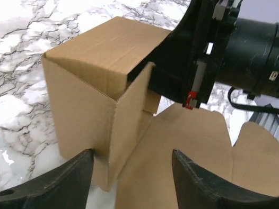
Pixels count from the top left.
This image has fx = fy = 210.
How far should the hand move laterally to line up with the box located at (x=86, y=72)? left by 2.7 cm
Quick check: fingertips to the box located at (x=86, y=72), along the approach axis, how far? 2.6 cm
